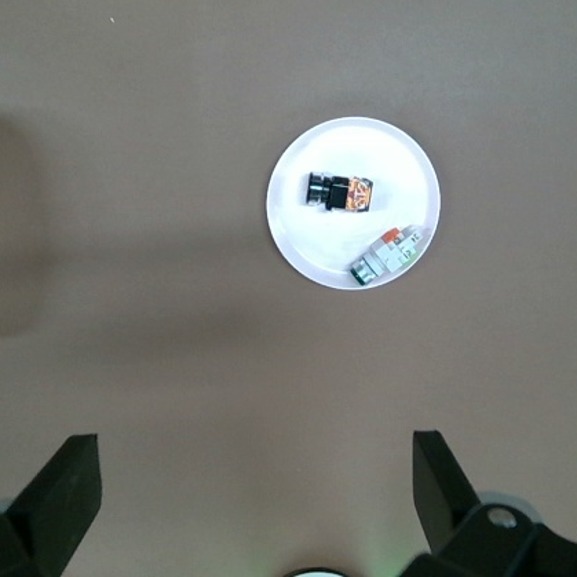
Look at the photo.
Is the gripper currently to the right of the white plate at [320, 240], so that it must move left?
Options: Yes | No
No
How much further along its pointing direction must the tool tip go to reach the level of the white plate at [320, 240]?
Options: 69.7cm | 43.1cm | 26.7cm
43.1cm
